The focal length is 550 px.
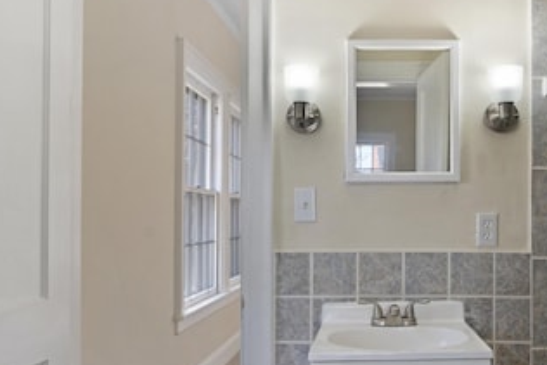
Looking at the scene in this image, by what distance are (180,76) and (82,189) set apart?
4.65 ft

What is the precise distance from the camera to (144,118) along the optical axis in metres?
3.22

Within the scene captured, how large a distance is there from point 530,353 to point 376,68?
1.17 m

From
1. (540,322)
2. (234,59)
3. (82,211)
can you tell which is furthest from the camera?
(234,59)

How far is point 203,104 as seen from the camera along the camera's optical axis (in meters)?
4.47

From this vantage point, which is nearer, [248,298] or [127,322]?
[248,298]

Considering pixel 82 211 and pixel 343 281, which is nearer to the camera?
pixel 343 281

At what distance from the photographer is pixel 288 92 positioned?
6.67ft

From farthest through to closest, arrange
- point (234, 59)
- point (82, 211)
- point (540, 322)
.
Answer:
point (234, 59)
point (82, 211)
point (540, 322)

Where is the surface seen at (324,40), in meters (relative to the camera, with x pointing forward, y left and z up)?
(2.05, -0.20, 0.51)

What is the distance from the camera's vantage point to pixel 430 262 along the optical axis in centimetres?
190

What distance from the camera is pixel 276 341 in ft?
6.39

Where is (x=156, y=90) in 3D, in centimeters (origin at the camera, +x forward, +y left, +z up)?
(341, 64, 51)

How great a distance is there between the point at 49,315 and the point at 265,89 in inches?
40.5

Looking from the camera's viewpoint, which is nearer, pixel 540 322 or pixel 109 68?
pixel 540 322

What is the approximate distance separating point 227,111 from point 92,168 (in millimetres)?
2365

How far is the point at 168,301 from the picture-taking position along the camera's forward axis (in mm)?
3454

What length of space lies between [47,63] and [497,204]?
5.17 ft

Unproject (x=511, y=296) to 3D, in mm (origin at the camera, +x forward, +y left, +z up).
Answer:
(1836, -847, -405)

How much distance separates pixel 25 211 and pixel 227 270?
9.83 ft

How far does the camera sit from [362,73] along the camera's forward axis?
6.60ft

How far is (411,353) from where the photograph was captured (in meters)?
1.49

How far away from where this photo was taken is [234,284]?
4962 mm
